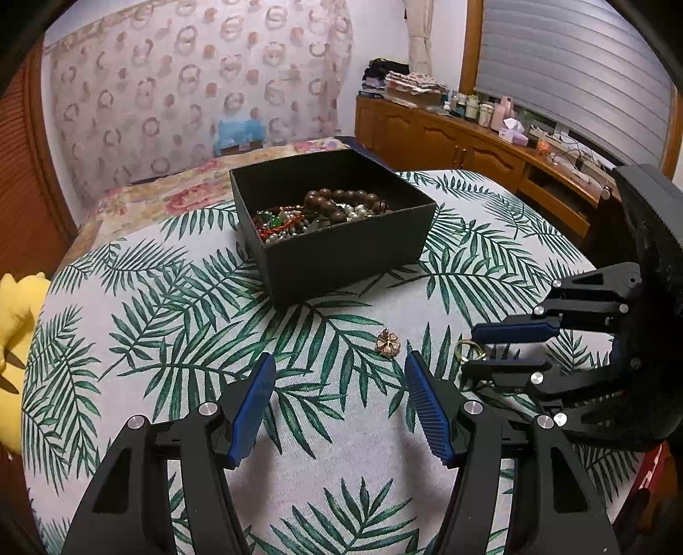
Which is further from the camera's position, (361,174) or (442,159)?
(442,159)

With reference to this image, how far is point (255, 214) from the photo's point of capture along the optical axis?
23.9cm

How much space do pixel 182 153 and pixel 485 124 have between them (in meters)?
2.068

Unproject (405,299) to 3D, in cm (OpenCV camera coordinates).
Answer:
(4.7, 0.6, 18.8)

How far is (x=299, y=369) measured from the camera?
0.147 metres

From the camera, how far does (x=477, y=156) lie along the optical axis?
110.3 cm

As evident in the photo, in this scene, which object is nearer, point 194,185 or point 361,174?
point 361,174

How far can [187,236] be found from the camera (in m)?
0.229

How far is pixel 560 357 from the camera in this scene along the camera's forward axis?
0.153 meters

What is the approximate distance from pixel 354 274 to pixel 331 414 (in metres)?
0.098

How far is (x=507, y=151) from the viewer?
93.9cm

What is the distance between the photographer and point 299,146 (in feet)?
4.099

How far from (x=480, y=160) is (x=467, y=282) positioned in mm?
1273

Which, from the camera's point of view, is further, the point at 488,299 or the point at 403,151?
the point at 403,151

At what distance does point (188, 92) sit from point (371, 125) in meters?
1.420

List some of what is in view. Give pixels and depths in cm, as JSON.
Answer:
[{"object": "flower pendant", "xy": [388, 343], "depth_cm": 15.8}, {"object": "black box", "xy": [342, 252], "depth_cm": 16.3}]

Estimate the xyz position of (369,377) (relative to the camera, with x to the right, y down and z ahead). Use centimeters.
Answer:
(1.7, 5.0, 14.7)

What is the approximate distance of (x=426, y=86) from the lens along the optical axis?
4.019 feet
